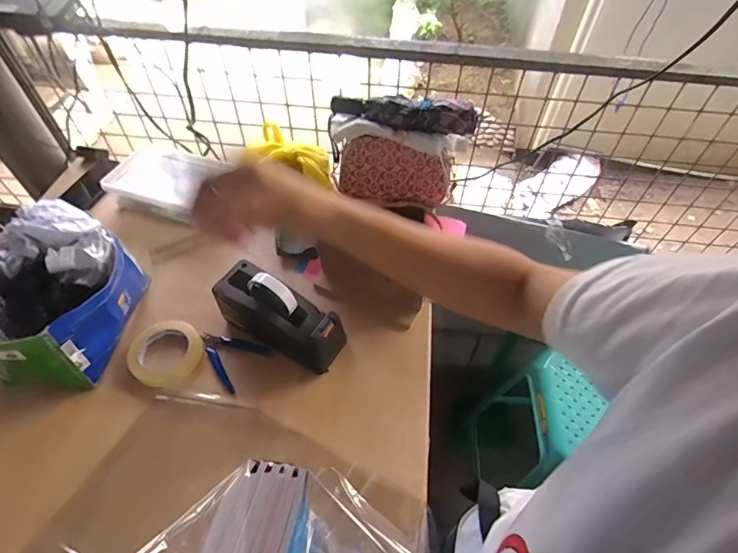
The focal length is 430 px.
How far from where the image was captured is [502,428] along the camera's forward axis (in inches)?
59.02

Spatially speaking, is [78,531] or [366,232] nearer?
[366,232]

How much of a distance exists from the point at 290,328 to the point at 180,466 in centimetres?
24.8

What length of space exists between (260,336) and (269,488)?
37.6cm

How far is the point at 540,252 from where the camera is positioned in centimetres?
103.5

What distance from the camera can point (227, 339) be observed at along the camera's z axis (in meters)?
0.718

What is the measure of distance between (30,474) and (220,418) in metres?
0.255

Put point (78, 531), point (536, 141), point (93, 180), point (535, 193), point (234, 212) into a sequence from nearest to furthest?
point (234, 212) < point (78, 531) < point (536, 141) < point (535, 193) < point (93, 180)

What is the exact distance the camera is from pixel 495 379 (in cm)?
152.2

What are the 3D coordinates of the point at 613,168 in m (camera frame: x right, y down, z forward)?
(0.545, -0.241, 0.958)

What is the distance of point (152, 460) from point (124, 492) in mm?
50

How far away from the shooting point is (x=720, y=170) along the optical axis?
3.112ft

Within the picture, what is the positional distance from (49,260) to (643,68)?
102.8 centimetres

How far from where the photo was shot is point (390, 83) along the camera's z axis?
0.840 meters

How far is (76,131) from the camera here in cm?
105.5

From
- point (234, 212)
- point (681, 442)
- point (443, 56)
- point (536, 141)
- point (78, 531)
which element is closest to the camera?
point (681, 442)

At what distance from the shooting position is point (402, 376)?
2.272 ft

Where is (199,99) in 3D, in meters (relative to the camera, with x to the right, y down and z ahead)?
(-0.363, -0.379, 0.919)

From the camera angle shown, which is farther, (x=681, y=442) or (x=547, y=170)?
(x=547, y=170)

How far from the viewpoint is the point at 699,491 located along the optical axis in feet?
0.579

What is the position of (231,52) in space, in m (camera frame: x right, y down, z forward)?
(-0.266, -0.434, 0.831)

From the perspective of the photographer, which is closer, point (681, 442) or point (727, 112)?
point (681, 442)

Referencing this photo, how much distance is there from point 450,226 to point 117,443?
70.8 cm
